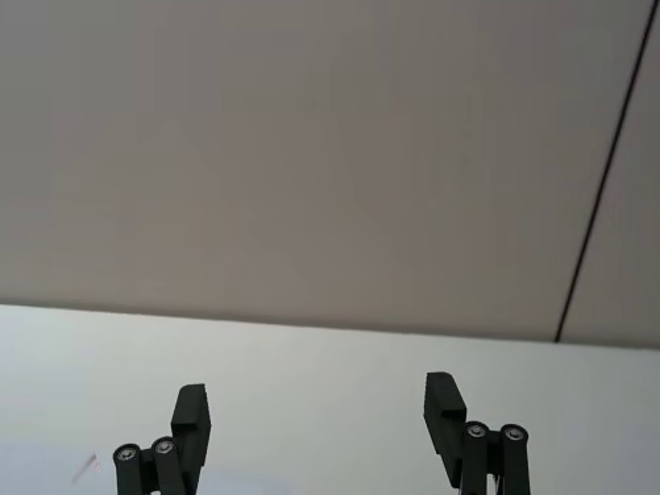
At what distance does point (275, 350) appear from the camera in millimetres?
434

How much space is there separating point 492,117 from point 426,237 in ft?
0.39

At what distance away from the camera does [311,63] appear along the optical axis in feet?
1.40

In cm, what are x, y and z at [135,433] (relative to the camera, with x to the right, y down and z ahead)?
(-13.2, 12.7, 34.1)

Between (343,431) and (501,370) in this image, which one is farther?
(501,370)

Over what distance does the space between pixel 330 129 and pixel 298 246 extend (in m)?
0.11

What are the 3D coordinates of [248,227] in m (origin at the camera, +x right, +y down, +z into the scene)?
(-0.076, -0.019, 0.481)

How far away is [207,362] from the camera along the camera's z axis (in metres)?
0.41

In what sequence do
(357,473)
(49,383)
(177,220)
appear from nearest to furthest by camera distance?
1. (357,473)
2. (49,383)
3. (177,220)

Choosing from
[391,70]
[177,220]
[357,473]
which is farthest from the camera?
[177,220]

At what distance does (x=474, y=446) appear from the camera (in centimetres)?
14.7

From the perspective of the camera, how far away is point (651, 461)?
1.191 ft

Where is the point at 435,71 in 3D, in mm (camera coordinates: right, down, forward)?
(85, -143, 429)

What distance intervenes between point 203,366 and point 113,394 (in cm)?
7.0

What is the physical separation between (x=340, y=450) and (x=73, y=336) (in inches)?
9.71

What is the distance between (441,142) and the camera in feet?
1.48

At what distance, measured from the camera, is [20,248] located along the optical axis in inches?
19.34

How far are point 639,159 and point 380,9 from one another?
255mm

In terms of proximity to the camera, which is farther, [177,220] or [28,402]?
[177,220]

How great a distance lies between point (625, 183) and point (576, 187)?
42mm

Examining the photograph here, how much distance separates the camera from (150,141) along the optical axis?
1.482ft

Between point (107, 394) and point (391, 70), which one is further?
point (391, 70)

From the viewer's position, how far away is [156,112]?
1.452ft
